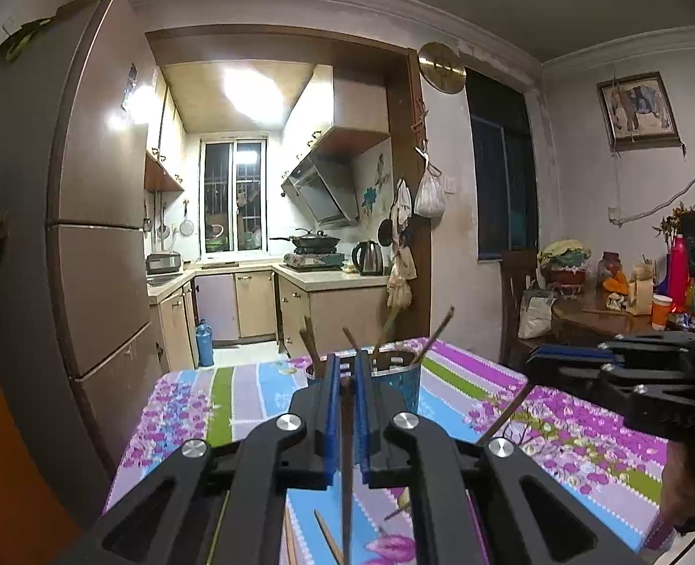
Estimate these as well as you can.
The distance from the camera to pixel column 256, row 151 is 326 cm.
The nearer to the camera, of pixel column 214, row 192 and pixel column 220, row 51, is pixel column 220, row 51.
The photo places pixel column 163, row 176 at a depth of 214 cm.
